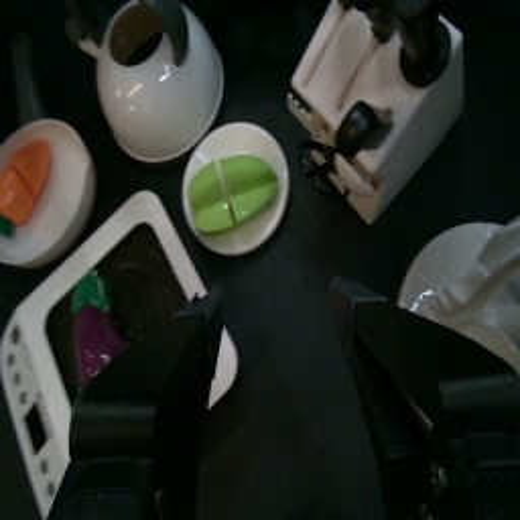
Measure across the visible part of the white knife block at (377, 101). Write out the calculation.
Real size ≈ 12.2 cm
Edges: (306, 54), (439, 143)
Size in the image = √((439 − 306)² + (143 − 54)²) = 160 px
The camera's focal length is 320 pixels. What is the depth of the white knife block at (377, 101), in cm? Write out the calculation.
Distance from the camera = focal length × real size / size in the image = 320 × 12.2 / 160 = 24.4 cm
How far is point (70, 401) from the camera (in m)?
0.26
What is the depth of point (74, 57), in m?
0.38
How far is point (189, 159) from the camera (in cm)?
30.9
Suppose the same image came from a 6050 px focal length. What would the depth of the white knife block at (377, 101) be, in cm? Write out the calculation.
Distance from the camera = focal length × real size / size in the image = 6050 × 12.2 / 160 = 461.3 cm
